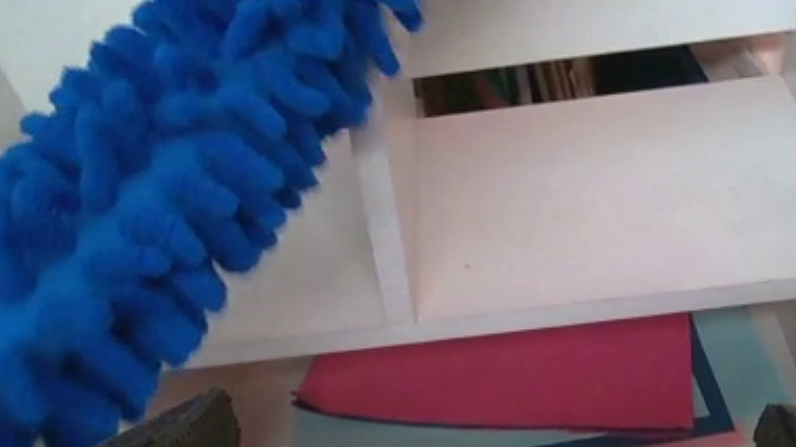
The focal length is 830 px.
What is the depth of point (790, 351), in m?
0.447
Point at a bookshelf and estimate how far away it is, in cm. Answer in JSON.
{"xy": [675, 206], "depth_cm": 34.9}
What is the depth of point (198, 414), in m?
0.133
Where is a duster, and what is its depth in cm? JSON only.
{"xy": [173, 185], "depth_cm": 18.7}
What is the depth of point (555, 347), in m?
0.453
